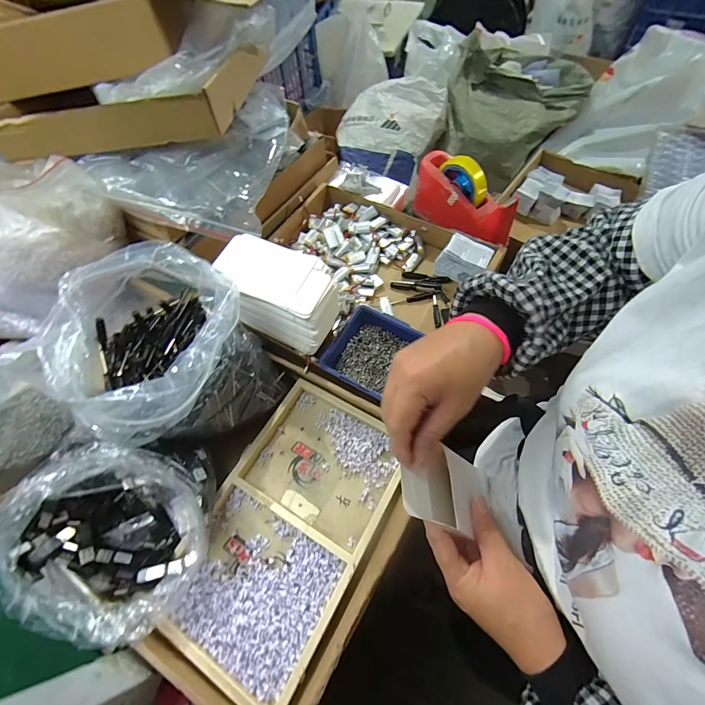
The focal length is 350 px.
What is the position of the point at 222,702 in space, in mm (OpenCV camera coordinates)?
(-126, 338, 334)

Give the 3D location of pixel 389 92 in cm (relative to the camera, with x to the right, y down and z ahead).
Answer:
(13.5, -93.9, 125.0)

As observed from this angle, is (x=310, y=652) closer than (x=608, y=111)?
Yes

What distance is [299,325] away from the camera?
18.43 inches

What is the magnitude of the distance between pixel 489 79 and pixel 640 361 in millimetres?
1433

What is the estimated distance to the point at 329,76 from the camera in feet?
5.355

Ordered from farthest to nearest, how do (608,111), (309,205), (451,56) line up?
(451,56)
(608,111)
(309,205)

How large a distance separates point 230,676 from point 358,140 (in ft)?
4.705

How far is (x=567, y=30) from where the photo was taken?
6.266 feet

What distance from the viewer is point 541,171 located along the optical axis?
88.9 cm

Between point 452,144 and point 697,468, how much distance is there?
1.399 meters

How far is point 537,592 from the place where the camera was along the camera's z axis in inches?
10.14

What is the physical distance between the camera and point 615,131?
3.741ft

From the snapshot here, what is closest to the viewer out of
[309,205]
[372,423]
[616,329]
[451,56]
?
[616,329]

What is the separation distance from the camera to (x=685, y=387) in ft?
0.568

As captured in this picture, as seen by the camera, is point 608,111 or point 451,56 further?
point 451,56

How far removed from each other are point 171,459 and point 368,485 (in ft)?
0.807

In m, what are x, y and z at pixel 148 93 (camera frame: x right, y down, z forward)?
(-0.275, -0.350, 0.467)

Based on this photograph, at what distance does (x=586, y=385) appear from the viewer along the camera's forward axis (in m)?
0.227

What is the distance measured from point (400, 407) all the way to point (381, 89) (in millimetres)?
1427

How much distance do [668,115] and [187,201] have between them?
1425 millimetres

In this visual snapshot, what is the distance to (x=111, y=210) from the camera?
0.521 m

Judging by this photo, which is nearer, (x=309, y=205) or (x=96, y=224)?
(x=96, y=224)
